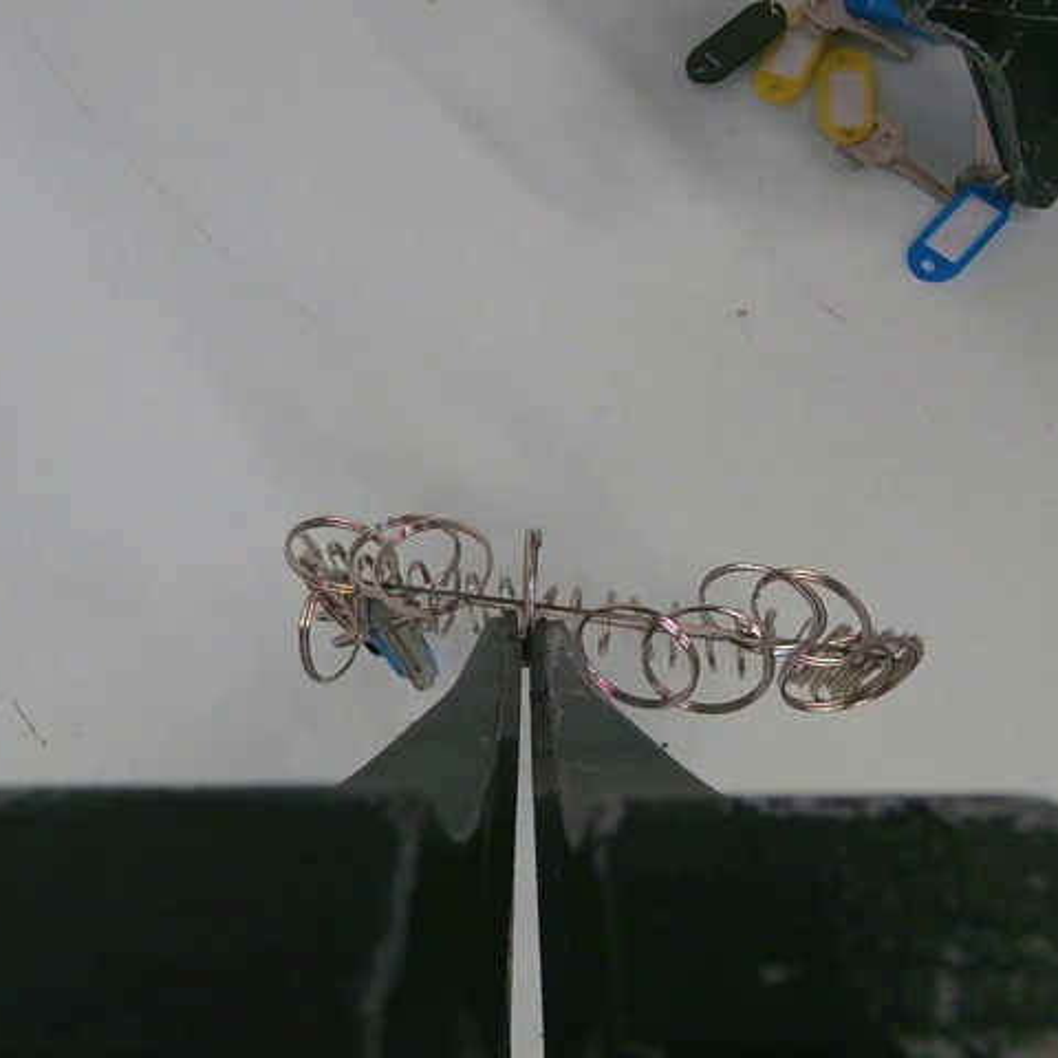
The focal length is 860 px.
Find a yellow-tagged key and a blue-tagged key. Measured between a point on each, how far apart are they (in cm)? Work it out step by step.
Yellow-tagged key: pixel (845, 71), depth ≈ 36.9 cm
Blue-tagged key: pixel (977, 214), depth ≈ 34.9 cm
Offset in the image plane ≈ 8.4 cm
Depth offset = 36.9 - 34.9 = 2.0 cm
Distance = √(offset in the image plane² + depth offset²) = √(8.4² + 2.0²) = 8.6 cm
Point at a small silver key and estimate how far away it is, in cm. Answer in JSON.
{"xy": [884, 148], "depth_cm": 35.8}
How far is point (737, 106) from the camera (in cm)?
37.5
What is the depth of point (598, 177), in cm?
37.4
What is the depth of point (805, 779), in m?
0.309
